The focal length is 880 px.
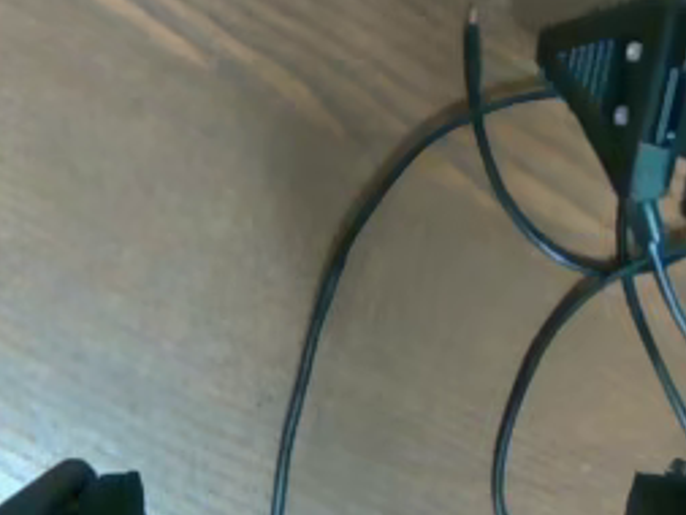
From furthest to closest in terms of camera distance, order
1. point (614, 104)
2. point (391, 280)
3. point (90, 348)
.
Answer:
1. point (391, 280)
2. point (90, 348)
3. point (614, 104)

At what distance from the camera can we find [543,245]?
1.213 feet

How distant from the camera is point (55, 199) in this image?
1.114 ft

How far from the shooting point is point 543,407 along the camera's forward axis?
14.28 inches

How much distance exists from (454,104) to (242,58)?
3.57 inches

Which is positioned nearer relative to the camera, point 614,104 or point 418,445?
point 614,104

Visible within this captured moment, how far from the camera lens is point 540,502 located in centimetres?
35.8

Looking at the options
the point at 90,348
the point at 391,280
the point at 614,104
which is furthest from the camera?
the point at 391,280

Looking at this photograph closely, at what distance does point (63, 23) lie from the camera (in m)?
0.347

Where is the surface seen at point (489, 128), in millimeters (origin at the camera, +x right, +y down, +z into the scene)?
(63, -55, 373)

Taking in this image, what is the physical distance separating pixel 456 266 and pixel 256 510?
123 millimetres

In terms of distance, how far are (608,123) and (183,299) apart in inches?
6.72

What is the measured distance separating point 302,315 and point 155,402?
0.209 feet

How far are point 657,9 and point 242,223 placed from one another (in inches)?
6.89

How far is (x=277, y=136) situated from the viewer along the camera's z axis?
35.7 centimetres

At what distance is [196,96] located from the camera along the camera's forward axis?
35.3 cm

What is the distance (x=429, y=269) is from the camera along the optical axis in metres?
0.361

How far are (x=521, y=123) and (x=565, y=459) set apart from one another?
0.142 metres

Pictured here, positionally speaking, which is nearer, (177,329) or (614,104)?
(614,104)

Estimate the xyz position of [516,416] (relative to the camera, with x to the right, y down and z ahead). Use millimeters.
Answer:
(71, 64, 360)

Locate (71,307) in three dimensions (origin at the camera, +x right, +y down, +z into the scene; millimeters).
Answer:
(-101, 18, 336)

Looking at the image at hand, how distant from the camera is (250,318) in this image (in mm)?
347
